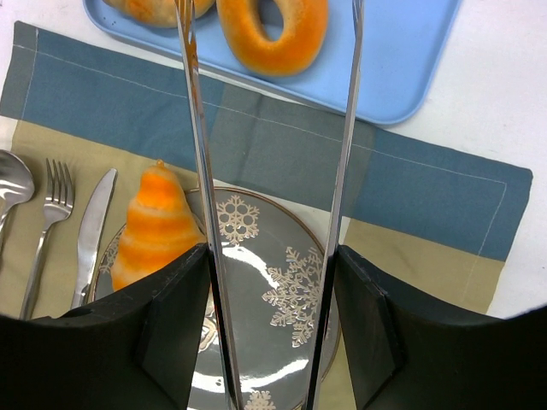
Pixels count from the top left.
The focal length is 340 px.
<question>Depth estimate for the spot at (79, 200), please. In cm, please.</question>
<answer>Depth: 30.5 centimeters.</answer>
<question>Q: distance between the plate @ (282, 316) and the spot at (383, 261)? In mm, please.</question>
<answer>Around 100 millimeters.</answer>
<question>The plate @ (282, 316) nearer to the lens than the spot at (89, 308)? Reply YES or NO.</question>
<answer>NO.</answer>
